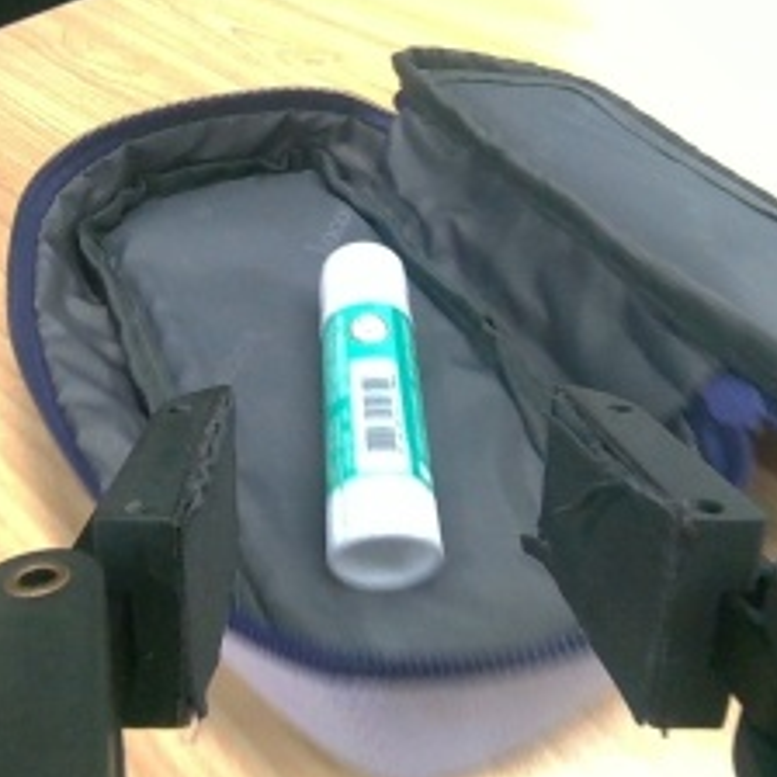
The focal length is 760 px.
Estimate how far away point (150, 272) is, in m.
0.25
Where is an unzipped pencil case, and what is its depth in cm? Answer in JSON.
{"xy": [168, 268], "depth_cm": 24.8}
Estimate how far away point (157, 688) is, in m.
0.07
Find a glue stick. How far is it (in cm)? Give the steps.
Position in the image: (376, 404)
Endpoints: (322, 419), (419, 416)
Size in the image = √((419 - 322)² + (419 - 416)²) = 97 px
Physical size ≈ 2.3 cm
Distance from the camera = focal length · physical size / size in the image = 760 · 2.3 / 97 = 18.0 cm
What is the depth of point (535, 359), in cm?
21.1
